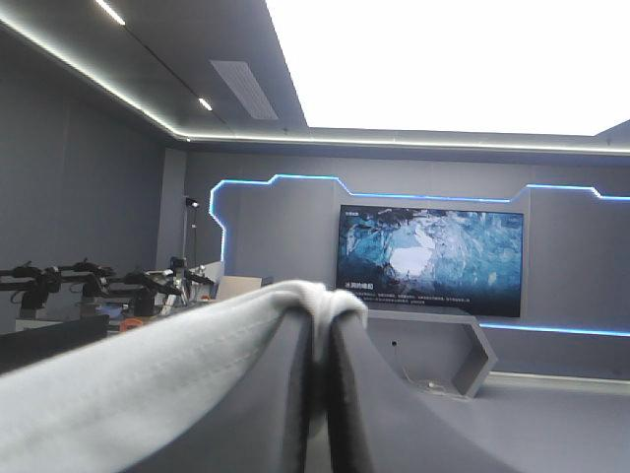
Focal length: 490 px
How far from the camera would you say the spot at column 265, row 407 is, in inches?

3.0

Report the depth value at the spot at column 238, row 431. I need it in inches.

2.7

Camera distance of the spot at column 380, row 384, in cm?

8.3

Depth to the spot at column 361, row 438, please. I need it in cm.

6.7

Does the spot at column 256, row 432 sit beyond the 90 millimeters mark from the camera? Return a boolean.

false

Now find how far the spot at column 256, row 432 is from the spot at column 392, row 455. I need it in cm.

1.9

